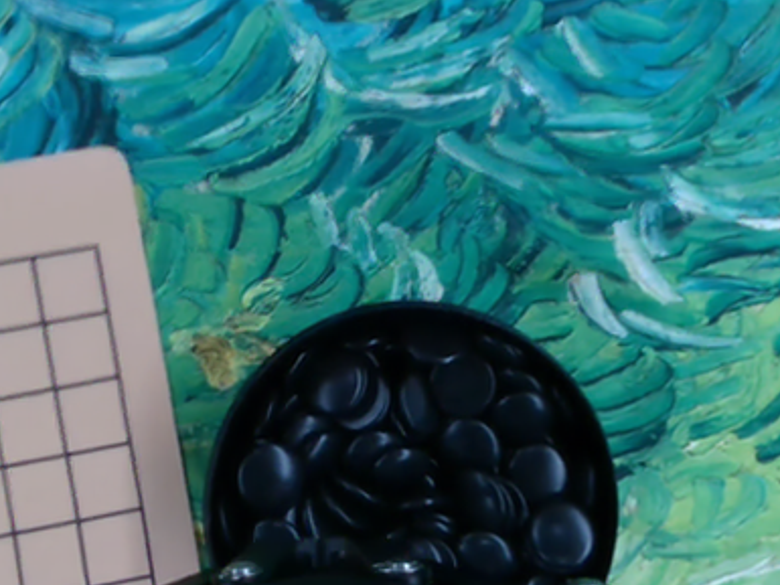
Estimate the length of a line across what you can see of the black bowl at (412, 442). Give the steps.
Actual span ≈ 12.4 cm
Edges: (223, 426), (609, 454)
Span in the image = √((609 − 223)² + (454 − 426)²) = 387 px
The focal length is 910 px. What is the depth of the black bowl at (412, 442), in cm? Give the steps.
Distance = focal length × actual span ÷ span in the image = 910 × 12.4 ÷ 387 = 29.2 cm
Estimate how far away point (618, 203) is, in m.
0.34
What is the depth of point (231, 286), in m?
0.33
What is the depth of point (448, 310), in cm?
28.7
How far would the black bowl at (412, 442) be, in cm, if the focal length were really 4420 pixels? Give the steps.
Distance = focal length × actual span ÷ span in the image = 4420 × 12.4 ÷ 387 = 141.6 cm
